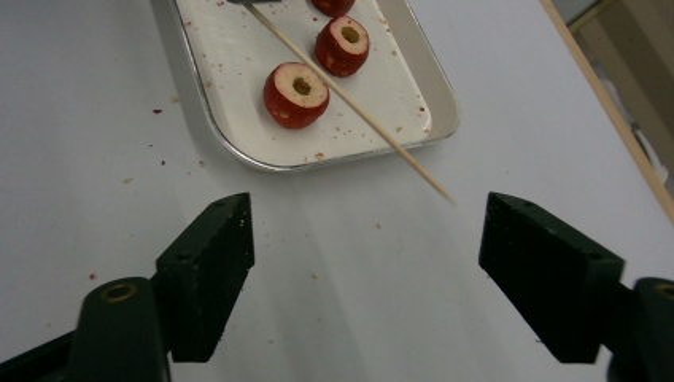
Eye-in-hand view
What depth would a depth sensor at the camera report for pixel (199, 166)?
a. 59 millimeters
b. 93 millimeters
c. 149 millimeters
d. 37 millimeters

c

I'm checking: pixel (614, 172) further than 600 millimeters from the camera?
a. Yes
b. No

b

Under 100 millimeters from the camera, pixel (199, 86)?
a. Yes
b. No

b

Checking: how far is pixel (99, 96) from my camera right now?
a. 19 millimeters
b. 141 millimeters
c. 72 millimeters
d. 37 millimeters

b

